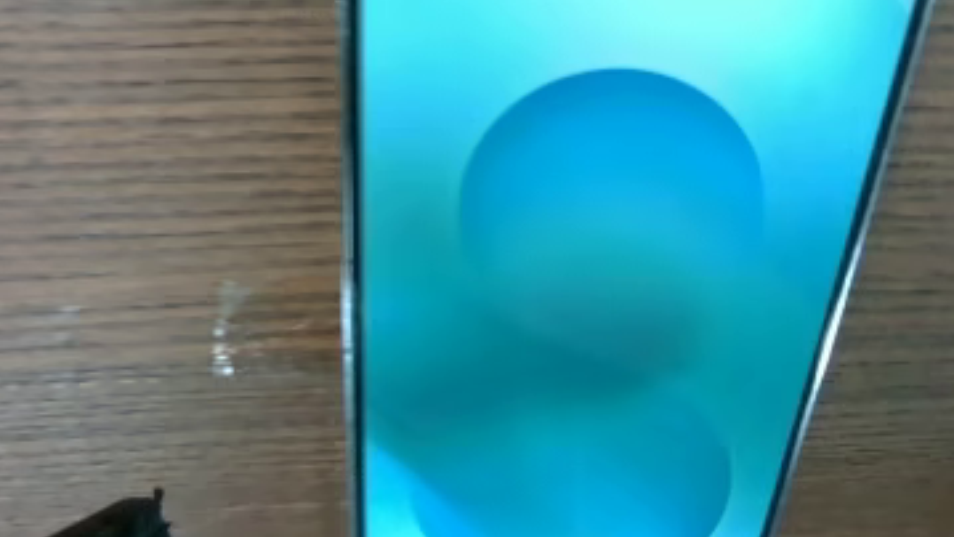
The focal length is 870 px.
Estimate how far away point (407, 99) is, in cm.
10.6
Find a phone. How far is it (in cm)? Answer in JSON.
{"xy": [633, 1], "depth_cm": 10.2}
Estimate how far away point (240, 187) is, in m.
0.12
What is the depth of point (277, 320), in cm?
12.8
